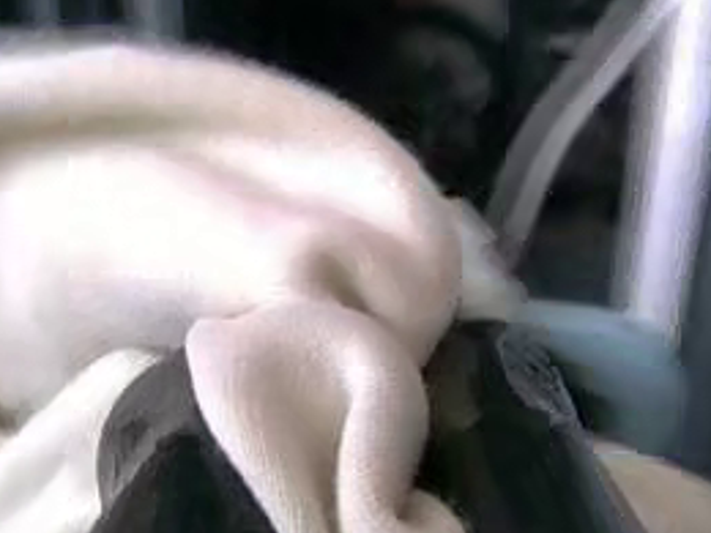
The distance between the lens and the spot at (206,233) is 87 mm.
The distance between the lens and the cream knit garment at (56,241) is 99 mm.
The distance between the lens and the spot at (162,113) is 91 mm.
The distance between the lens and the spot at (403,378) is 72 mm.
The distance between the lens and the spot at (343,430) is 70 mm.
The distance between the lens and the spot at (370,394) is 70 mm.
